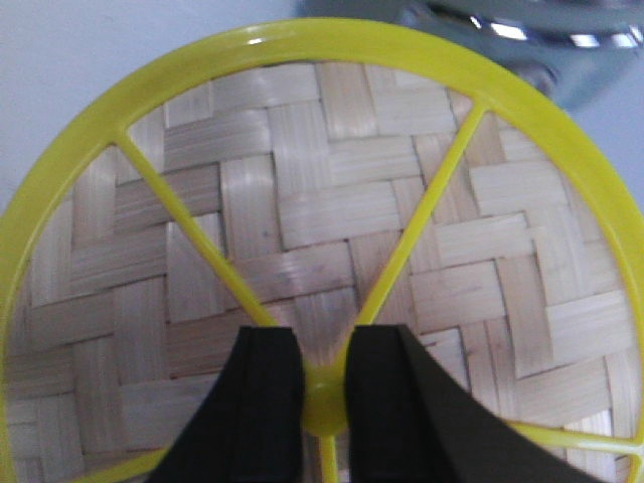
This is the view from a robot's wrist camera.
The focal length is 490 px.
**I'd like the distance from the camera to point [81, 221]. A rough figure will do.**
14 cm

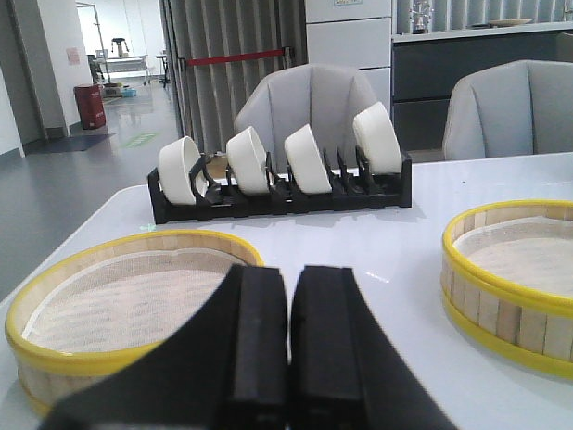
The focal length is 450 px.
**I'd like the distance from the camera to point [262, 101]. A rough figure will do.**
152 cm

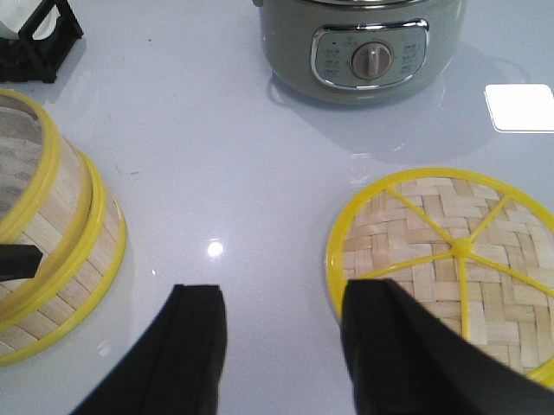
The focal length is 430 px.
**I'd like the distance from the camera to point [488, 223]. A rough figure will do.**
38 cm

